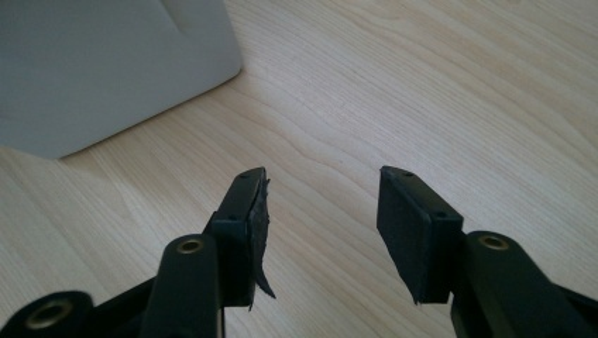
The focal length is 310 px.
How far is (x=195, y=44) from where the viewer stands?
17.3 centimetres

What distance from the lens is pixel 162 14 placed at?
14.8cm

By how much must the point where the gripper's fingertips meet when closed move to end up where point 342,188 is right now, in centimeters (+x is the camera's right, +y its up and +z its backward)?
(1.9, -0.3, -8.3)

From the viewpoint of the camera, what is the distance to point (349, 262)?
0.183 metres

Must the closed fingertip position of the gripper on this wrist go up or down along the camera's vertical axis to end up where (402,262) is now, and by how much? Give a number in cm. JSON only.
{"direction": "down", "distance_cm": 1.8}

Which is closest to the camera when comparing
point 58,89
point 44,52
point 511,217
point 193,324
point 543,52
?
point 193,324

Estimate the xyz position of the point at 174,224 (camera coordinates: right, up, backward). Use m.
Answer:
(-0.079, -0.035, -0.196)

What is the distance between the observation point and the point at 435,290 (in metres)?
0.075

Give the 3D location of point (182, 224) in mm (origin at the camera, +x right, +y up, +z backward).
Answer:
(-74, -35, -196)

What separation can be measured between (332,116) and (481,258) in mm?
157

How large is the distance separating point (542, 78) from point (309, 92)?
0.522 feet

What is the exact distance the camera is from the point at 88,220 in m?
0.202

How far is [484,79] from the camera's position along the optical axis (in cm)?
21.0

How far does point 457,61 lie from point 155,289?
233 mm

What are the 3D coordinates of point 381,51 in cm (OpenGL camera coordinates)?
(6.1, 8.6, -22.1)

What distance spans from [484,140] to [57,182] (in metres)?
0.291

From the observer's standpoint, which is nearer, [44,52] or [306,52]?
[44,52]

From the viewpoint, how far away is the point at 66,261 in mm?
195

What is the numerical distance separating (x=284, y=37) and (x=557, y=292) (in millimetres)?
221

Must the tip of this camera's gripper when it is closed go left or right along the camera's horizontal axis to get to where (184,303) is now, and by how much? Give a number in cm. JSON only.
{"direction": "left", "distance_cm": 2.9}

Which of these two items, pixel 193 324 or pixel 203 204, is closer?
pixel 193 324

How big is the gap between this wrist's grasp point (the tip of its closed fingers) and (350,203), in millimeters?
85

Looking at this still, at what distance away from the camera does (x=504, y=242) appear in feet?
0.222

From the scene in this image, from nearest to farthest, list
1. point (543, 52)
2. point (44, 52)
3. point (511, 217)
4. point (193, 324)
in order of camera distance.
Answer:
1. point (193, 324)
2. point (44, 52)
3. point (511, 217)
4. point (543, 52)

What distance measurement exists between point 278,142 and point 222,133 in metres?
0.040

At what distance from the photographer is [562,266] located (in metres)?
0.176

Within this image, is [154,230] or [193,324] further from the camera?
[154,230]
